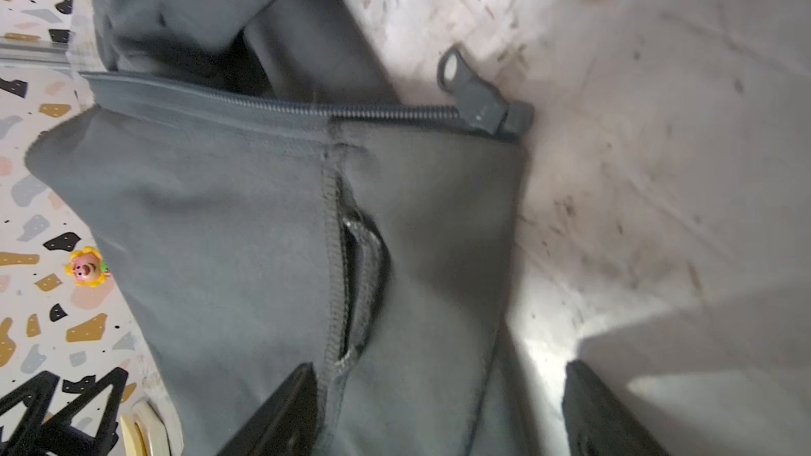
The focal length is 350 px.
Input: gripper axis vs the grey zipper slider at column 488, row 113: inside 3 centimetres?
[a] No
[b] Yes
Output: [a]
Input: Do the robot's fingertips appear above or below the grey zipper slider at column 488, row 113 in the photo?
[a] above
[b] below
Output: [b]
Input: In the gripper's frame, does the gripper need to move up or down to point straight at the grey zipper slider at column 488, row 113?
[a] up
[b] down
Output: [a]
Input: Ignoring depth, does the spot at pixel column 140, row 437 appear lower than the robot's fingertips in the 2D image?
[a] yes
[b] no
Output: [a]
